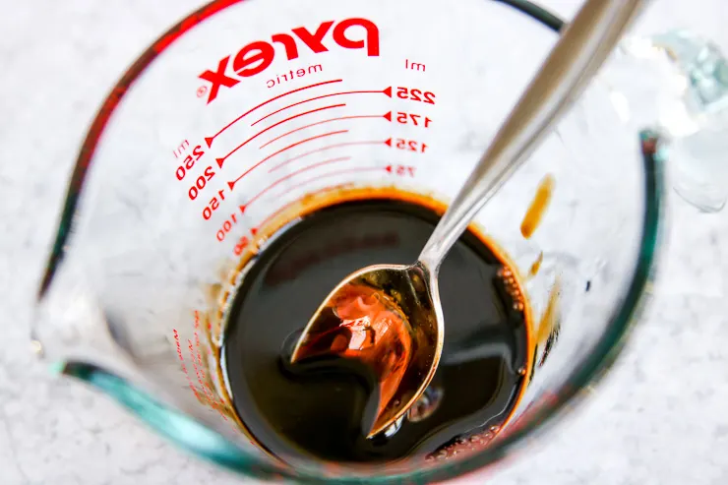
The 3D distance between the dark brown liquid @ (348,386) and the red pyrex logo @ (289,43) comes to 0.072 meters.
The distance separating point (479,262) and the spoon bowl @ (382,333) is roughly 0.029 meters.
From the viewpoint of this photo, the dark brown liquid is 0.217 meters away.
The depth at the red pyrex logo is 0.204 meters.
A string stretched from point (78,76) to point (426,341) would measure 0.109 meters.
From the viewpoint of this photo, the spoon bowl @ (382,333) is 0.218 meters away.
The range from the camera to point (78,76) is 0.248 meters.
